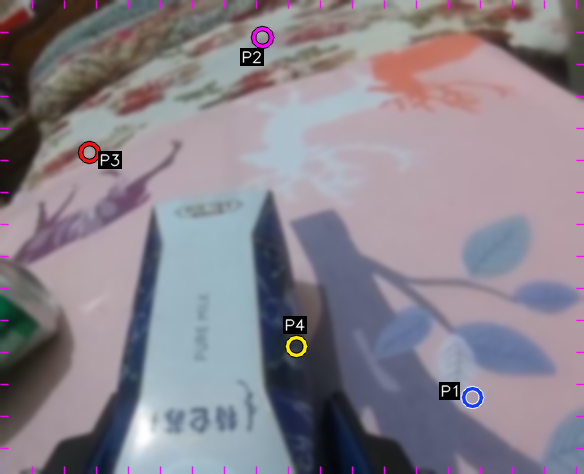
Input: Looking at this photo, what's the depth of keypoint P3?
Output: 0.682 m.
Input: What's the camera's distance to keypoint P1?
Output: 0.116 m.
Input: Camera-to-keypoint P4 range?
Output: 0.103 m.
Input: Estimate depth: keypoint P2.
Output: 0.939 m.
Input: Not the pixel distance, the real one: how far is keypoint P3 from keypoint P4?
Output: 0.712 m.
